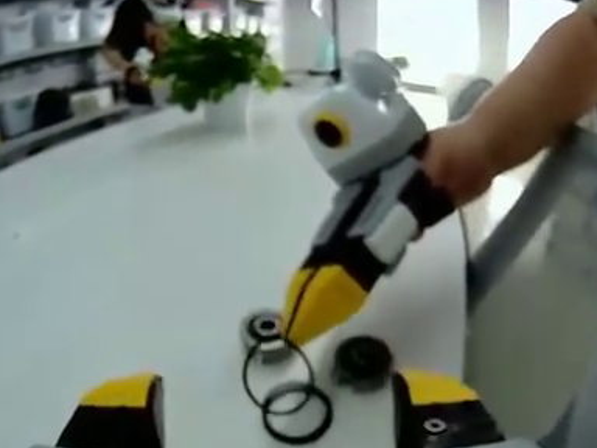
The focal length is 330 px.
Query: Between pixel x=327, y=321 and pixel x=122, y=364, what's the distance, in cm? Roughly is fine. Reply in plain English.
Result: The distance separating pixel x=327, y=321 and pixel x=122, y=364 is roughly 17 cm.
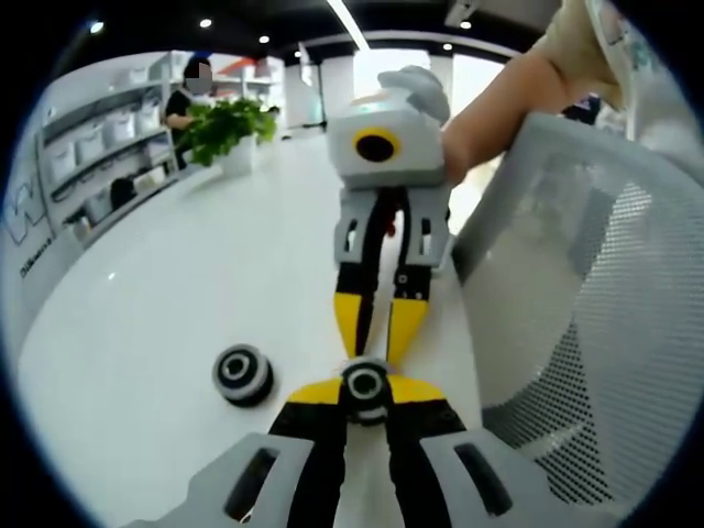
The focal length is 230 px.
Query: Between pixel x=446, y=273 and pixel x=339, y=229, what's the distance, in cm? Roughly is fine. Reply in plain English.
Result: The distance separating pixel x=446, y=273 and pixel x=339, y=229 is roughly 12 cm.
